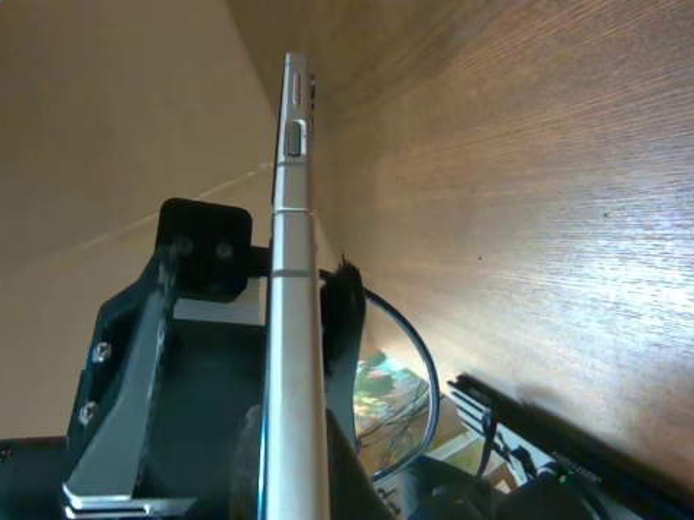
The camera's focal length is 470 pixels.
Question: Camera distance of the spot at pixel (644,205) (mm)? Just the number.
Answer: 251

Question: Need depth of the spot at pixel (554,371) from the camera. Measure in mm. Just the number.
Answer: 392

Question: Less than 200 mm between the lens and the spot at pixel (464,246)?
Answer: No.

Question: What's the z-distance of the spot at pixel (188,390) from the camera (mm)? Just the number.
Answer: 161

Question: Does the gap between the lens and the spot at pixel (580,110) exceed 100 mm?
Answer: Yes.

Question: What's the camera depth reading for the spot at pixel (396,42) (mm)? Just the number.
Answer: 384

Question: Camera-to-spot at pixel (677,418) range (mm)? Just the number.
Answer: 295

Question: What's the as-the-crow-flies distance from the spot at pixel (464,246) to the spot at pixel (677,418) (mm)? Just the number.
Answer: 194

